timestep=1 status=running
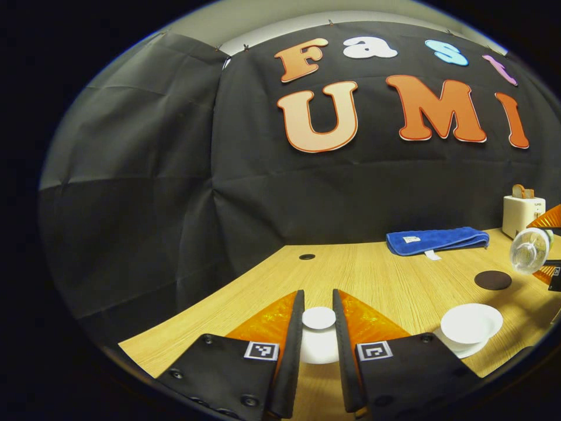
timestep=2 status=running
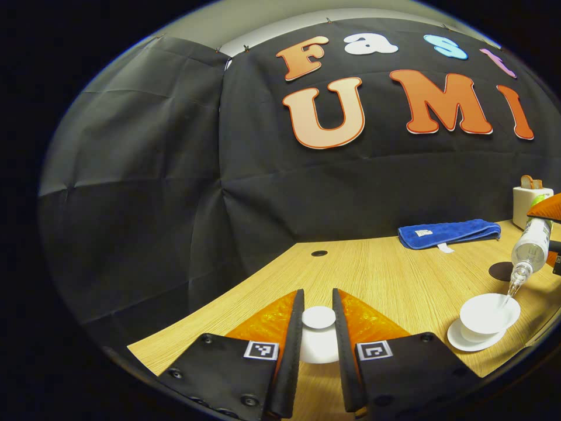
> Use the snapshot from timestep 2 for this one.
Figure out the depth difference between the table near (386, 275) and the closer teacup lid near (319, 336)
0.273 meters.
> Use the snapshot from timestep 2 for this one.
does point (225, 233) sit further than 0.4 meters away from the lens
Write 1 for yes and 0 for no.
1
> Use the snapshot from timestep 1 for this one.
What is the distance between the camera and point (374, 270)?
0.428 meters.
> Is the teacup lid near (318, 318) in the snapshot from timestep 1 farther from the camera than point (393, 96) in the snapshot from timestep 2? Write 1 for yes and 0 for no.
0
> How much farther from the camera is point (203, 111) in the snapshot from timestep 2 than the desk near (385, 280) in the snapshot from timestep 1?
0.256 meters.
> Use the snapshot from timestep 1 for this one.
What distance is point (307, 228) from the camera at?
0.708 meters.
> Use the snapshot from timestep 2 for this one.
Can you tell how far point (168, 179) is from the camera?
0.511 meters.
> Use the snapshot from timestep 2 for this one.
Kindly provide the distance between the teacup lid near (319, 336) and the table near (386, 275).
0.362 meters.
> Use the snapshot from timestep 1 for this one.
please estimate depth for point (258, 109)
0.666 meters.
